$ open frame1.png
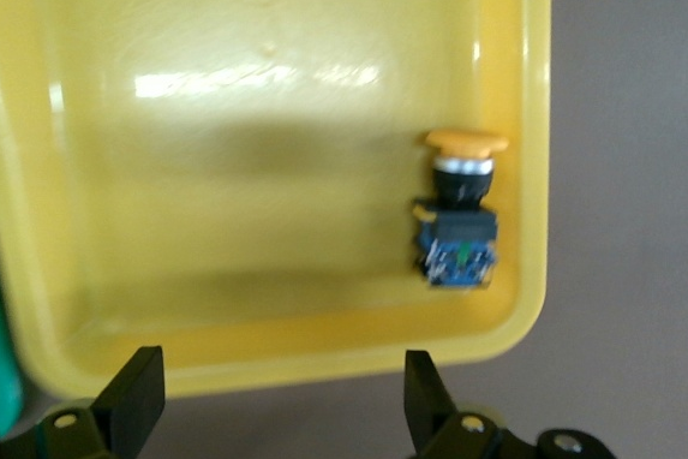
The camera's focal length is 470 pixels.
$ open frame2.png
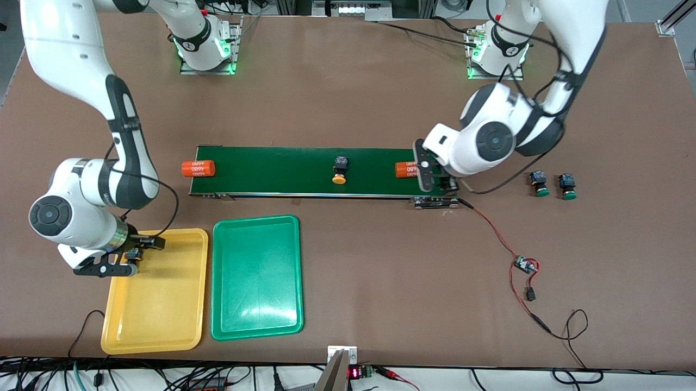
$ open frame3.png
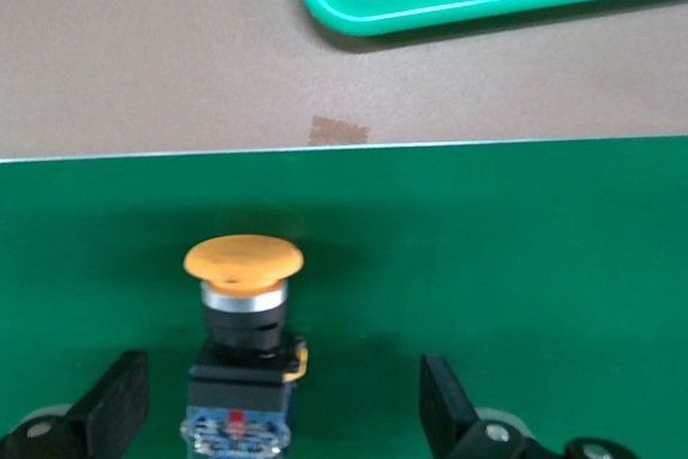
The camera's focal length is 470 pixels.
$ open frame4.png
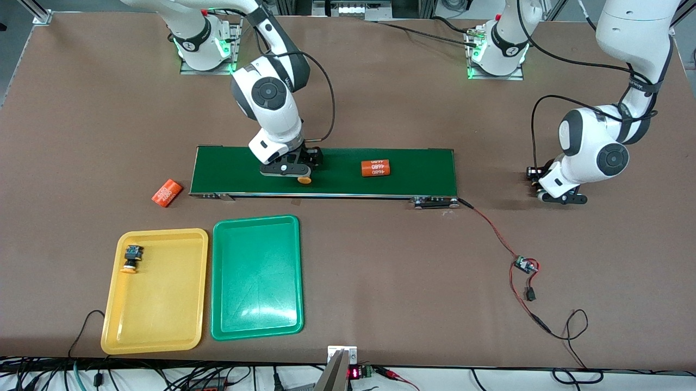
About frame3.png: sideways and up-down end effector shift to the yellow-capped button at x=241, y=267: left: 0.014 metres; up: 0.038 metres
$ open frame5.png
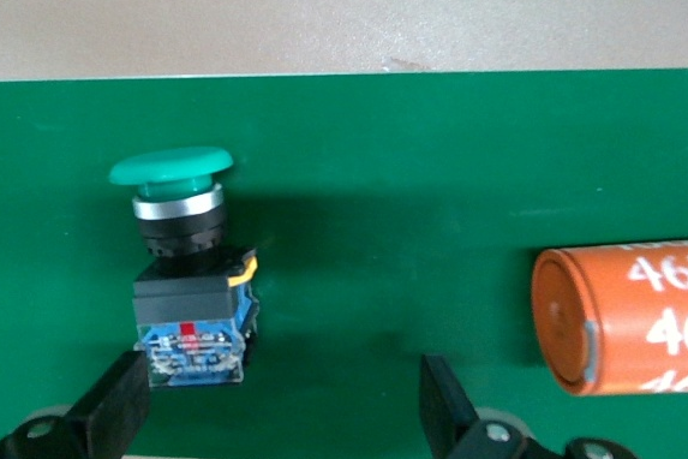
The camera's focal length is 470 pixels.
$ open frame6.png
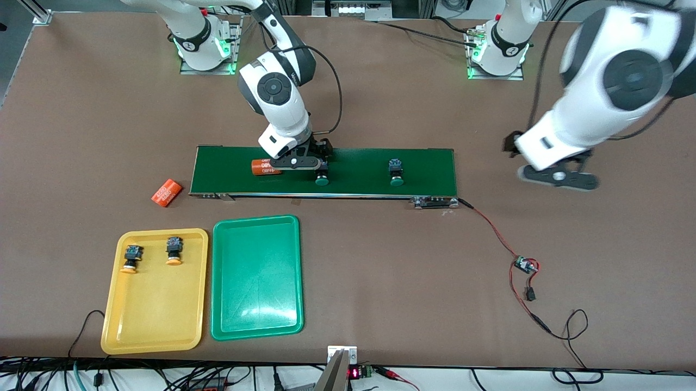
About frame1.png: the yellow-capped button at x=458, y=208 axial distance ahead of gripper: 0.075 metres
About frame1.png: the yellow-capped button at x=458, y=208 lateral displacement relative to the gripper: right: 0.082 metres
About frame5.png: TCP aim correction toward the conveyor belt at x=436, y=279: right: 0.053 metres; up: 0.030 metres
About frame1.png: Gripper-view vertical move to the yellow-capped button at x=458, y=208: up
